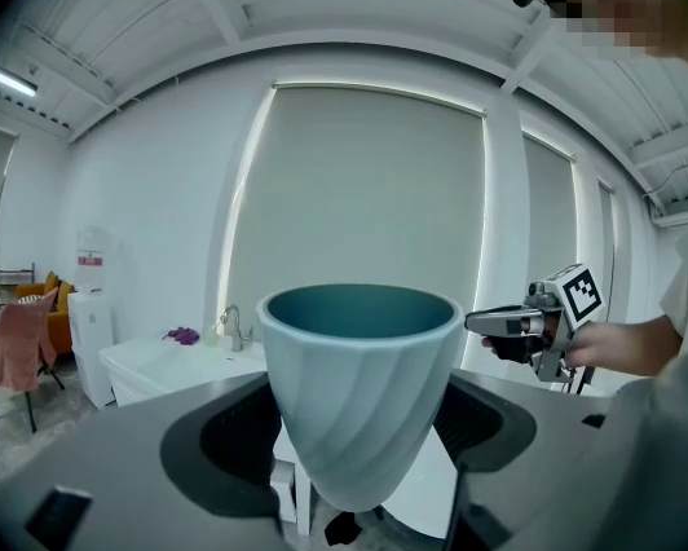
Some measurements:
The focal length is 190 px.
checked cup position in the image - no checked cup in this image
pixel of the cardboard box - no cardboard box in view
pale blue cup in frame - yes
